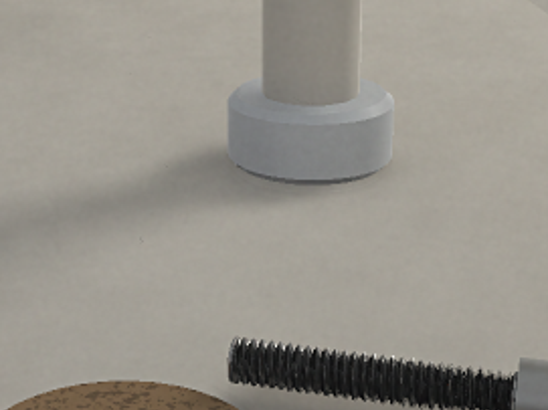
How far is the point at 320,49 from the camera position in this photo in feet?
2.054

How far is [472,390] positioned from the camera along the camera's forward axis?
0.421 meters

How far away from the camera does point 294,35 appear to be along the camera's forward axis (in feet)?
2.051

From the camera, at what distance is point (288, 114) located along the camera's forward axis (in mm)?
625

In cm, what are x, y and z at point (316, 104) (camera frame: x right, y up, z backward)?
(2.0, 4.8, -63.6)

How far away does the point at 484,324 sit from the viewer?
501 mm

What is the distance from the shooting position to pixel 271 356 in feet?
1.433

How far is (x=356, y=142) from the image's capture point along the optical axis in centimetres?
63.1

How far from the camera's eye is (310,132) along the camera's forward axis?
2.042 ft

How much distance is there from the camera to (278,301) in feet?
1.691
